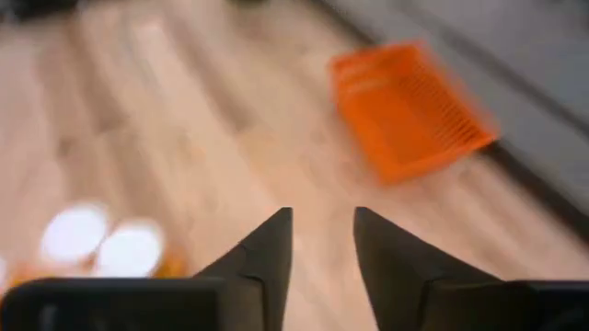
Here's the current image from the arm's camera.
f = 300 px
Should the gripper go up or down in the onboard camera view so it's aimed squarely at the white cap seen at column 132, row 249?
down

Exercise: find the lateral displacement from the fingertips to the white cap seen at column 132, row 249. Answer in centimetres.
left: 12.5 cm

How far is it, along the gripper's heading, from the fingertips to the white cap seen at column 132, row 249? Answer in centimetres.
about 7.9 cm

